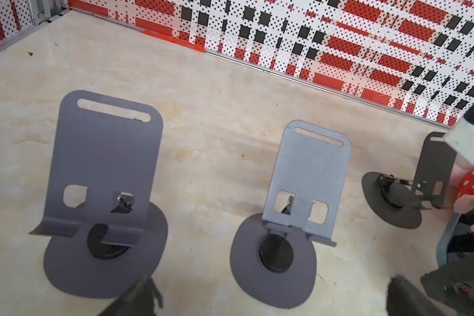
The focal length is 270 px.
How far should the hand move laterally to line up with the grey phone stand located at (108,231), in inches? No need to be exact. 4 in to the left
Along the direction of approach, how far does the grey phone stand located at (108,231) lie ahead of the tips, in inches? No need to be exact. 3 in
